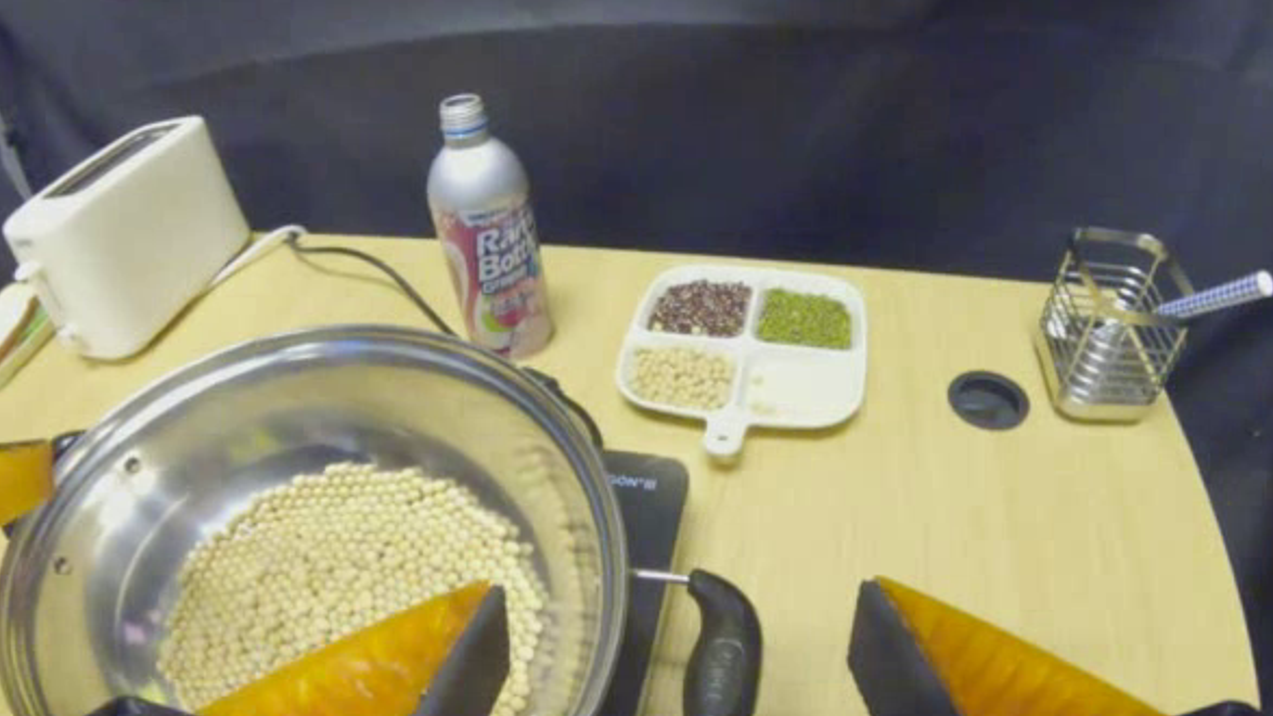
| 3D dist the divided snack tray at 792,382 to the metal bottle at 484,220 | 22 centimeters |
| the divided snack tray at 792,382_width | 16 centimeters |
